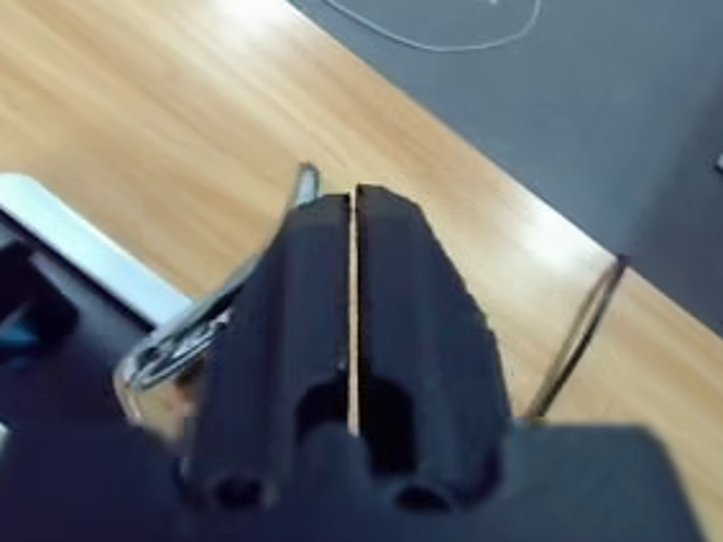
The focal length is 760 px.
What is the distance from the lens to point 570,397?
544mm

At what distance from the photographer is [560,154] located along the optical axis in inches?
64.36

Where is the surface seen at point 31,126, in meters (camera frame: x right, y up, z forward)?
(-0.216, 0.095, 0.485)

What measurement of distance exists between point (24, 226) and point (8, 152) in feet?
0.874

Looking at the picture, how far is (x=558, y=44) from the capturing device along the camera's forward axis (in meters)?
1.760

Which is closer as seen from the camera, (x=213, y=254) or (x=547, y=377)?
(x=213, y=254)

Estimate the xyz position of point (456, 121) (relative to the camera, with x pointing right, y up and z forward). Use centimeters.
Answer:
(19.6, 31.1, 157.9)

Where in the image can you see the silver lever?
[208, 336]

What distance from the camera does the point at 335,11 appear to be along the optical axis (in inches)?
62.12

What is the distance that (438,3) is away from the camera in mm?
1685

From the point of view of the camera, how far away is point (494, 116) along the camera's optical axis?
5.299 feet

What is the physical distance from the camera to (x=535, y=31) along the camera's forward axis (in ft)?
5.748

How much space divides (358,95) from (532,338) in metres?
0.225

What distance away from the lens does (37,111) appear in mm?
491

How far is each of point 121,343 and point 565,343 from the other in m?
0.396

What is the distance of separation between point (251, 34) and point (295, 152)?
106 millimetres
